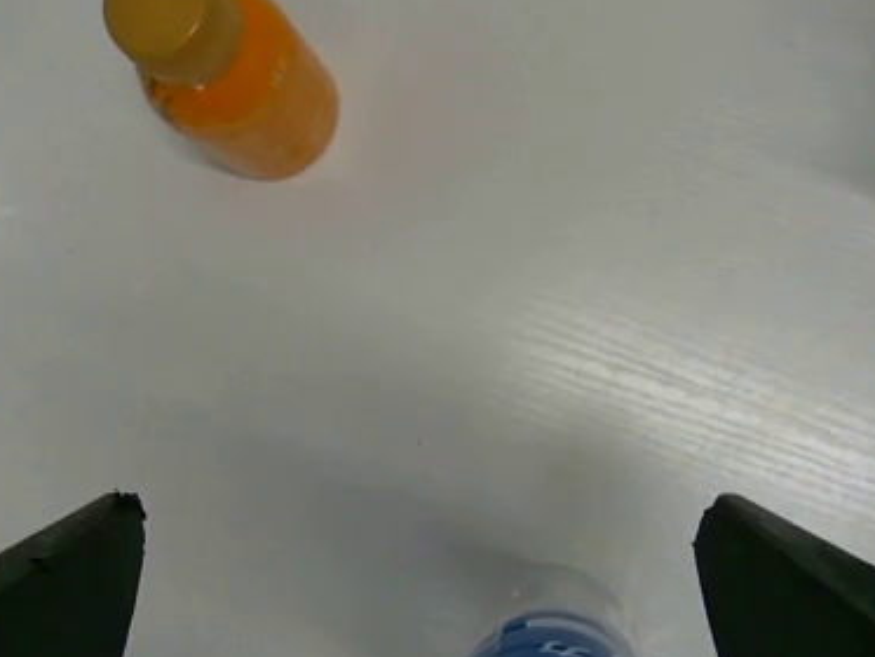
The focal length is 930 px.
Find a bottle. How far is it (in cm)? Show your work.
Pixel: (226, 71)
Edges: (163, 116), (274, 5)
Span in the image = √((274 - 163)² + (116 - 5)²) = 157 px
Physical span ≈ 5.8 cm
Depth = focal length · physical span / span in the image = 930 · 5.8 / 157 = 34.4 cm
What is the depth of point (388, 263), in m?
0.406
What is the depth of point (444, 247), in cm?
40.2
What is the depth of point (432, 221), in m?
0.404
